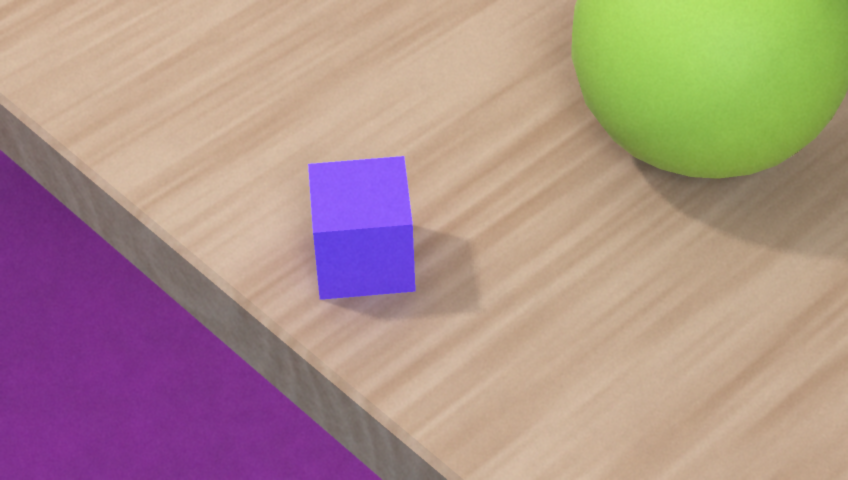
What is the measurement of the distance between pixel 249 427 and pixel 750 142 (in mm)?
1088

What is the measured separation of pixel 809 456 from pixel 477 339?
0.306 feet

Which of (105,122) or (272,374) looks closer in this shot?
(272,374)

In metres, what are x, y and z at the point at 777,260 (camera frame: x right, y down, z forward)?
(0.099, 0.006, 0.518)

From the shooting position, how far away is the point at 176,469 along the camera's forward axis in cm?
152.0

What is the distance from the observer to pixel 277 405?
1.564 metres

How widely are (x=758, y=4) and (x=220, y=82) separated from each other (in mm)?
176

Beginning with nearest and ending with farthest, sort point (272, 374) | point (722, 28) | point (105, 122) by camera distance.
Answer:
point (722, 28)
point (272, 374)
point (105, 122)

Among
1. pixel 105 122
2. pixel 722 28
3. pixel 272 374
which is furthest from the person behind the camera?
pixel 105 122

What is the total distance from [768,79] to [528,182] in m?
0.084

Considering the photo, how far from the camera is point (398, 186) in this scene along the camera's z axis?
1.655 feet

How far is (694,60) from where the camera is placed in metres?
0.490

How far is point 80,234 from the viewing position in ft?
5.611

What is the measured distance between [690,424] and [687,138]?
0.079 meters

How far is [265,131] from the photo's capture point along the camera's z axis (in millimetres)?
560

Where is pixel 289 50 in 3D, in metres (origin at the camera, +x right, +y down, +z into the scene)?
(-0.043, -0.060, 0.586)

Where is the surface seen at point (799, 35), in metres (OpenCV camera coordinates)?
(0.100, -0.054, 0.491)

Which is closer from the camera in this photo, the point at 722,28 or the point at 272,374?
the point at 722,28

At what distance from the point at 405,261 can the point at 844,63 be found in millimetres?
132

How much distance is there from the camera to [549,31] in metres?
0.590

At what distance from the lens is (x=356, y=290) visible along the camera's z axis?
51.1 cm

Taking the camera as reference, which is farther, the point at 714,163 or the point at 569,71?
the point at 569,71

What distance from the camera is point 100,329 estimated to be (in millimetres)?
1628
